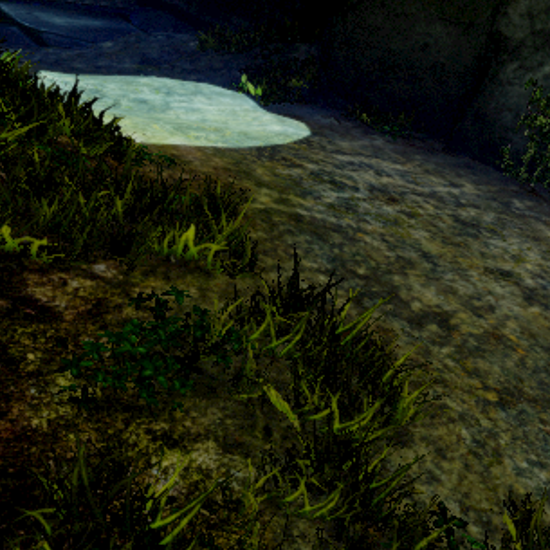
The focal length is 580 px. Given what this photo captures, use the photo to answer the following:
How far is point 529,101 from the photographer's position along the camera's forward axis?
7.20 metres

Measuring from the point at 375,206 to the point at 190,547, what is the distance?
14.0 feet

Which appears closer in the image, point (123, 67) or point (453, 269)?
point (453, 269)

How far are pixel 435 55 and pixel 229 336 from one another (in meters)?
6.58

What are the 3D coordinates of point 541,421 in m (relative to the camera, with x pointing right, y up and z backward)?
(1.50, -0.82, -3.05)

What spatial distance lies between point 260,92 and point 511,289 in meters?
5.87

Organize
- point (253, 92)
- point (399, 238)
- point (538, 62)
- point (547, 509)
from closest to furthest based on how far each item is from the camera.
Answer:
point (547, 509) → point (399, 238) → point (538, 62) → point (253, 92)

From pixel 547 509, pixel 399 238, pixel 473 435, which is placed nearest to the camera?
pixel 547 509

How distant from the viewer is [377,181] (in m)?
6.42

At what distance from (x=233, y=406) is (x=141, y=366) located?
43 centimetres

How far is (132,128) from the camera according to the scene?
5.73m

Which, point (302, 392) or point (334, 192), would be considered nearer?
point (302, 392)

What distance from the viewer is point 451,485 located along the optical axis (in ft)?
8.06

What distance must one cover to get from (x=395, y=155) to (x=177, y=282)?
5150 mm

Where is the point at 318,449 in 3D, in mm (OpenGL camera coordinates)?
(186, -714, -2312)

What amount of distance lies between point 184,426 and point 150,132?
403 cm

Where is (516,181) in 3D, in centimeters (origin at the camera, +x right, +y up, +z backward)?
(325, 124, -748)

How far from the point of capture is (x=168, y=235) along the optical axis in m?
3.25

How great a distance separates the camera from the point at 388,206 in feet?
18.5

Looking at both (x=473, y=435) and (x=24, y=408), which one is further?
(x=473, y=435)

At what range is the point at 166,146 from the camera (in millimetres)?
5423

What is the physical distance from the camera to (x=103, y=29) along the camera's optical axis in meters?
14.5

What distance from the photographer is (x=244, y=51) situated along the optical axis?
1057 cm
